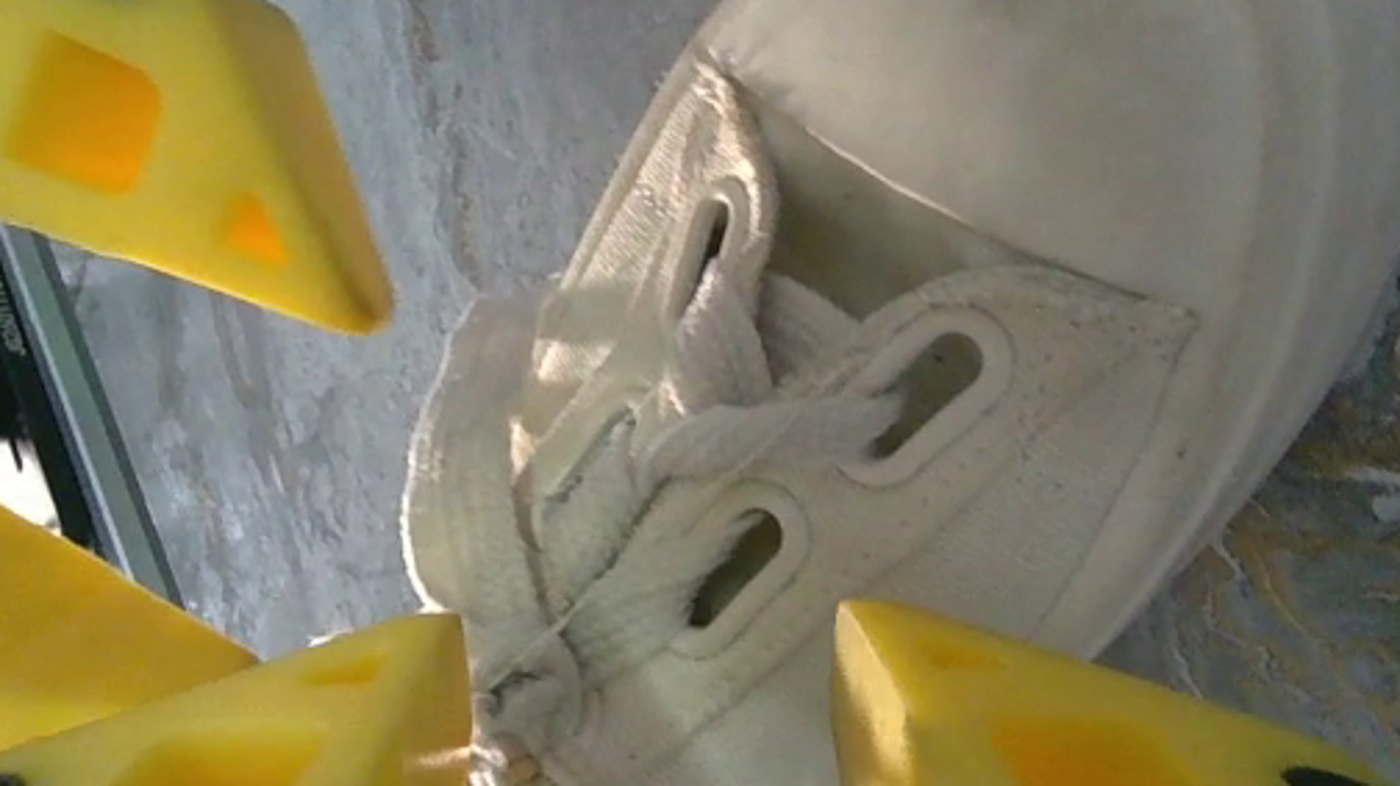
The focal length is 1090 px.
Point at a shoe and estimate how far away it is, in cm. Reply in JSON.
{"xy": [990, 245], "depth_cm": 11.7}
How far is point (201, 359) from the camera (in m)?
0.322
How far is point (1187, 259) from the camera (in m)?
0.109
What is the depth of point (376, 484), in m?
0.268
